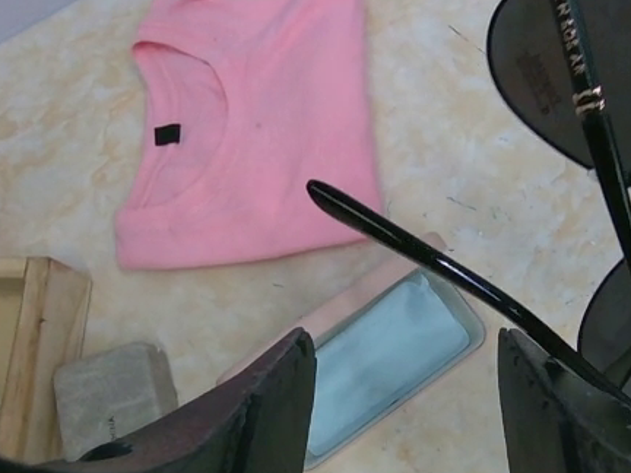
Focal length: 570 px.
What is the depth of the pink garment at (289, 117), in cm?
46.3
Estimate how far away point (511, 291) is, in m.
0.420
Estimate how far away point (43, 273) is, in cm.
37.9
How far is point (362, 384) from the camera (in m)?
0.398
